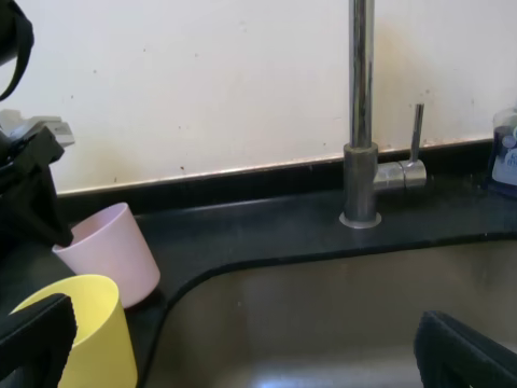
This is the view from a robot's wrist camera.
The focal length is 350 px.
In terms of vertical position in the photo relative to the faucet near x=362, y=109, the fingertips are further down.
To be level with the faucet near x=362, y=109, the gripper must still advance 30 cm.
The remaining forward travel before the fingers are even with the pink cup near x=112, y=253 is 18 cm.
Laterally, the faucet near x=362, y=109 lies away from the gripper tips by 12 cm to the right.
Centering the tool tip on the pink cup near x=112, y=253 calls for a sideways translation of 12 cm to the left.
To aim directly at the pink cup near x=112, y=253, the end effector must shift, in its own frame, down.
